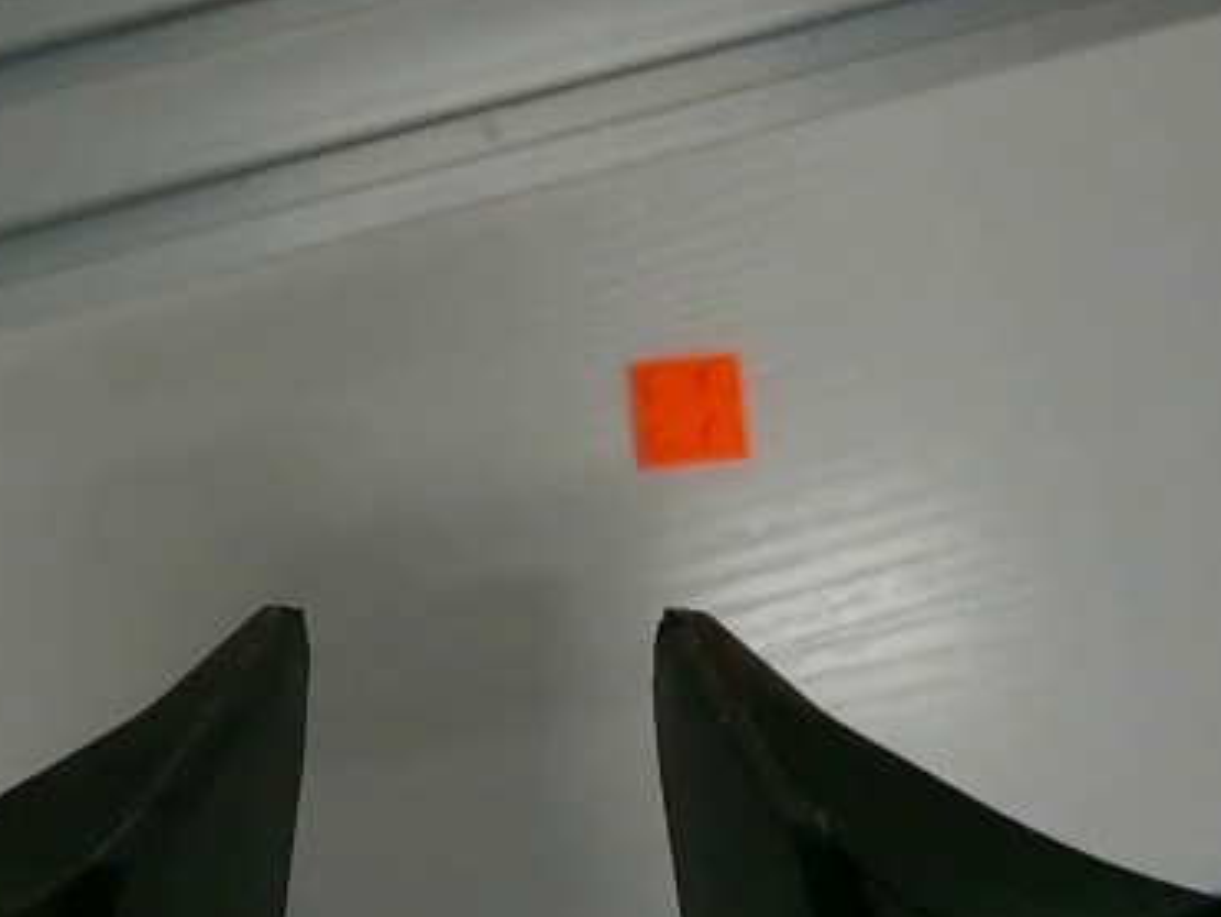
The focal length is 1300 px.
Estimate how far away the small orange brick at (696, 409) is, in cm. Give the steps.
True span ≈ 1.6 cm
Edge pixels: (636, 416), (744, 404)
Span in the image = √((744 - 636)² + (416 - 404)²) = 109 px
Distance from the camera = focal length · true span / span in the image = 1300 · 1.6 / 109 = 19.1 cm
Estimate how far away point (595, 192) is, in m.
0.197
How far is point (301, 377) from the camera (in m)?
0.196
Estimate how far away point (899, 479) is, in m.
0.194
